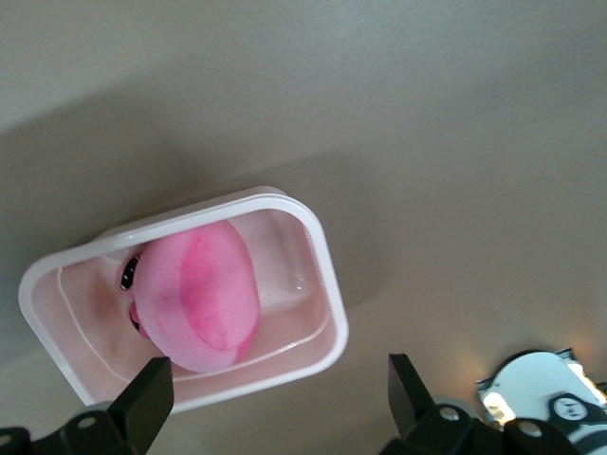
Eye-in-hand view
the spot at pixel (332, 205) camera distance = 52.7 cm
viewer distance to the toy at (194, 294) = 39.6 cm
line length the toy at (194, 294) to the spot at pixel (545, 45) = 53.9 cm
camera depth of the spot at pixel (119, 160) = 47.4 cm
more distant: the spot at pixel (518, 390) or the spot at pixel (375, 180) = the spot at pixel (518, 390)
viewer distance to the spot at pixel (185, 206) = 50.3 cm
